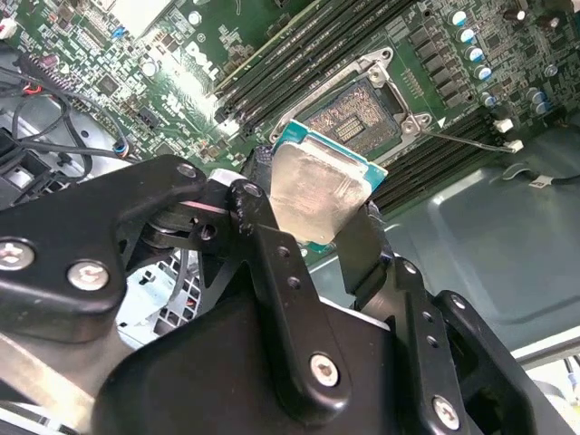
Q1. Estimate the camera's range to the spot at (x=15, y=74). Answer in centimetres. Return JSON.
A1. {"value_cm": 23.8}

Q2. Give me the range from the camera to the spot at (x=245, y=412). Answer in centimetres. Return JSON.
A2. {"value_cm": 5.6}

Q3. The cpu near (x=317, y=192) is how far from the camera, in centimetres? Return JSON.
A3. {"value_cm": 14.6}

Q4. From the camera, how far is the spot at (x=225, y=132), in centimetres? Return JSON.
A4. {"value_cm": 26.7}

Q5. How much distance separates the camera from the spot at (x=61, y=184), in centimetres? Return JSON.
A5. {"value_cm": 28.7}

Q6. camera to the spot at (x=532, y=188) distance pls
Answer in centimetres. Return JSON.
A6. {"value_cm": 24.4}

